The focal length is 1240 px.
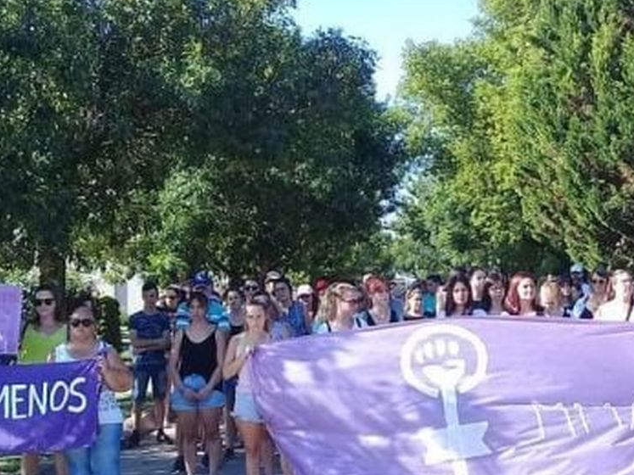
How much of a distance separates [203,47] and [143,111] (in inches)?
40.9

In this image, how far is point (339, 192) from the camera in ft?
105

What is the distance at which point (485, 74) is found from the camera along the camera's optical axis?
168ft

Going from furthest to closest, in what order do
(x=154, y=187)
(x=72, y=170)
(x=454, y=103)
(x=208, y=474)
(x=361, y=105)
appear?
1. (x=454, y=103)
2. (x=361, y=105)
3. (x=154, y=187)
4. (x=72, y=170)
5. (x=208, y=474)

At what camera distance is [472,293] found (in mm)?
12059

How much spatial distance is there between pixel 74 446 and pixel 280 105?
261 inches

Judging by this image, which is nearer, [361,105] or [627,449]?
[627,449]

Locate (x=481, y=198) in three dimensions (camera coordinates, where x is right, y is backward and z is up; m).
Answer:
(5.79, -43.42, 1.36)

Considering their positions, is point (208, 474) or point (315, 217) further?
point (315, 217)

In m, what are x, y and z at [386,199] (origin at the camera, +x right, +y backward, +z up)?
(2.01, -35.76, 1.09)

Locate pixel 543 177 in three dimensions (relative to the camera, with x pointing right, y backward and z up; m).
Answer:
(5.18, -28.19, 1.37)

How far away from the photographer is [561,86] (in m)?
26.0

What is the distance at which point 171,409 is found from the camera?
1078 centimetres

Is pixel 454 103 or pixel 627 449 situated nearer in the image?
pixel 627 449

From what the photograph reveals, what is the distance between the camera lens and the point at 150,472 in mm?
11864

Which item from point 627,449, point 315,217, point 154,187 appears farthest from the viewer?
point 315,217

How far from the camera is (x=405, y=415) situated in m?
9.26

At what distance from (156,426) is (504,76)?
3294 cm

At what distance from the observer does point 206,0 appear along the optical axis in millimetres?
14499

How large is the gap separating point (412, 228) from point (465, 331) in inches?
1994

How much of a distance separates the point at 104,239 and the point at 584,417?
33.6 ft

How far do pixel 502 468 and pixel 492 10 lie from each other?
43.0 m

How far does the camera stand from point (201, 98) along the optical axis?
1333cm
